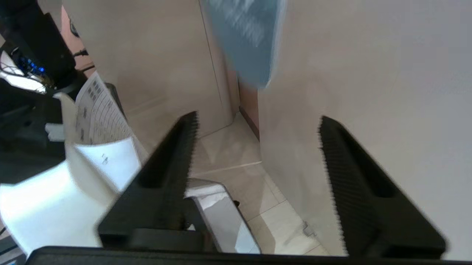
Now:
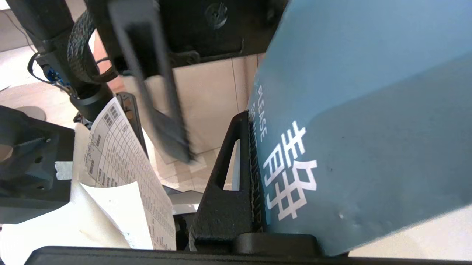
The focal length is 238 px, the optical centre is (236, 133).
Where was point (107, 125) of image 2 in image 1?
[91, 99]
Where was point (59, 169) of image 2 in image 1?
[50, 131]
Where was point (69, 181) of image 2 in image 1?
[62, 143]
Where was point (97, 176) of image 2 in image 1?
[88, 143]
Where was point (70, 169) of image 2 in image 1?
[61, 132]
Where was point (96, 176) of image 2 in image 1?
[88, 143]
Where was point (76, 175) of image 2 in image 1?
[69, 140]
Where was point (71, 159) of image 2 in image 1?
[61, 123]
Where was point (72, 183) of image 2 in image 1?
[66, 145]
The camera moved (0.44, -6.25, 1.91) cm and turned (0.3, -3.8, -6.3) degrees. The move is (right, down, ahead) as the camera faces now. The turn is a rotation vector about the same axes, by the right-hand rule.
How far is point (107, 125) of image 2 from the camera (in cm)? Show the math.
Same point in image 1: (91, 99)
Lens distortion: small
Corrected for the turn = (91, 99) rotated by (-0.3, 3.8, 6.3) degrees = (116, 87)
Parallax in y = 87 - 125 = -38 px
Pixels from centre = 87 - 133 = -46 px
Depth = (focal length · move down - pixels from centre · move ahead) / parallax = (238 · (-6.25) - (-46) · 1.91) / (-38) = (-1487.5 - (-87.86)) / (-38) = -1399.64 / (-38) = 36.8 cm
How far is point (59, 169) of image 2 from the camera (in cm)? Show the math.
Same point in image 1: (50, 131)
Lens distortion: small
Corrected for the turn = (50, 131) rotated by (-0.3, 3.8, 6.3) degrees = (75, 114)
Parallax in y = 114 - 169 = -55 px
Pixels from centre = 114 - 133 = -19 px
Depth = (focal length · move down - pixels from centre · move ahead) / parallax = (238 · (-6.25) - (-19) · 1.91) / (-55) = (-1487.5 - (-36.29)) / (-55) = -1451.21 / (-55) = 26.4 cm
